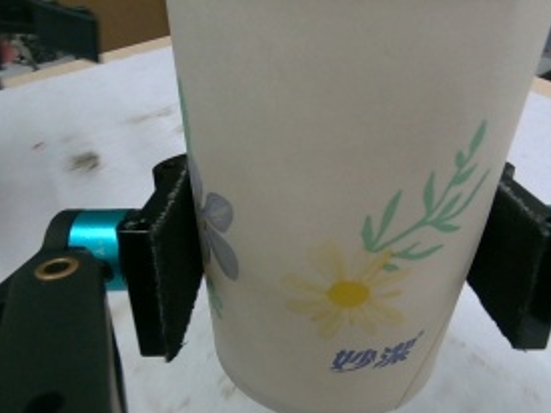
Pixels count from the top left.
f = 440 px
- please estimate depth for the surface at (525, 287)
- 7.6 cm
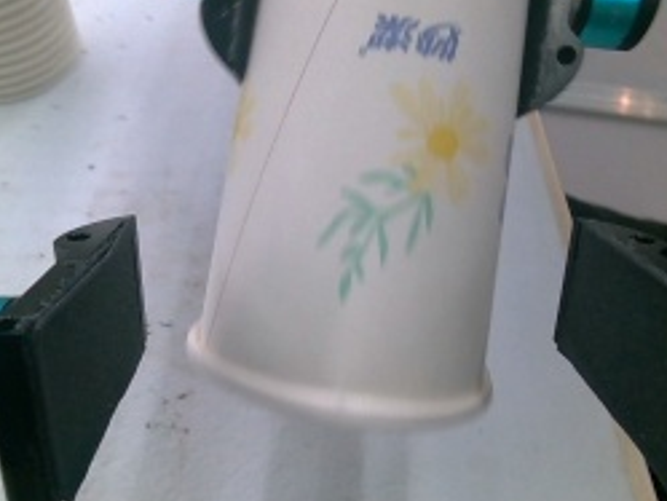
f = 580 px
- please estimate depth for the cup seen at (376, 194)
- 9.5 cm
